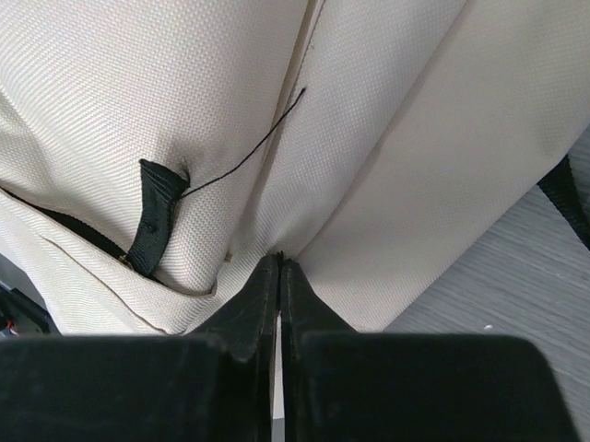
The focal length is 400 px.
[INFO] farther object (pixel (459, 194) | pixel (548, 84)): Pixel (459, 194).
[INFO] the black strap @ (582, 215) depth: 14.6 centimeters.
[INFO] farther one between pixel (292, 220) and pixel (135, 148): Pixel (292, 220).
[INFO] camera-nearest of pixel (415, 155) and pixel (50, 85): Pixel (50, 85).
